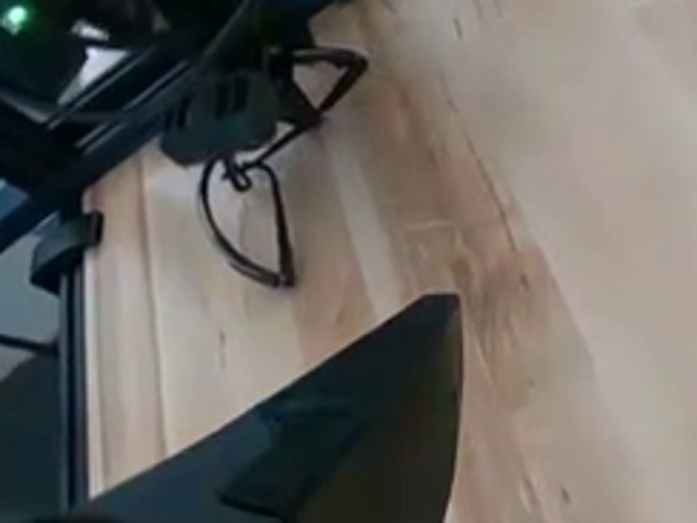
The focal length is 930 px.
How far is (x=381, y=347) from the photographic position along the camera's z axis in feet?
0.295

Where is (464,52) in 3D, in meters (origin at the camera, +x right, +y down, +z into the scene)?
(0.063, -0.114, 0.499)

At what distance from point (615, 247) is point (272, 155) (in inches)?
9.69

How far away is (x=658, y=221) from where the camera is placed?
373 millimetres

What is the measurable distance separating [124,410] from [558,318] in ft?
0.864

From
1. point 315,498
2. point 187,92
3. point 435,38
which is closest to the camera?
point 315,498

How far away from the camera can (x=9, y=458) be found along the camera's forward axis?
2092mm

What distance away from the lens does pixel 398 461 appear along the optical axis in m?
0.079

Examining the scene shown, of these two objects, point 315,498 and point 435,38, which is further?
point 435,38

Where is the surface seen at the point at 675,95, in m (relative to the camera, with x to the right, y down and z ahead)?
(0.147, -0.074, 0.394)

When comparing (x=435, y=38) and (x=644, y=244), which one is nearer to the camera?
(x=644, y=244)

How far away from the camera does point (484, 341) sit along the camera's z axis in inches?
16.04

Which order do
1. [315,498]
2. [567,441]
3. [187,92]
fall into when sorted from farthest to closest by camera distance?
[187,92], [567,441], [315,498]

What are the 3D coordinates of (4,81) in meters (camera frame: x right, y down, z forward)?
(-0.130, -0.072, 0.395)

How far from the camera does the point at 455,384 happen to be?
0.330ft

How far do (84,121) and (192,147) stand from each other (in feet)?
0.812

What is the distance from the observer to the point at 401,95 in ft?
1.695

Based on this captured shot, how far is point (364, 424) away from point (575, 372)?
12.29 inches

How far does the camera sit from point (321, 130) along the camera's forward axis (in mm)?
547

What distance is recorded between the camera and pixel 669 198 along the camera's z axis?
0.374 meters

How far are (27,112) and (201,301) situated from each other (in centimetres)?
21.7

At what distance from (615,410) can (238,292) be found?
242mm
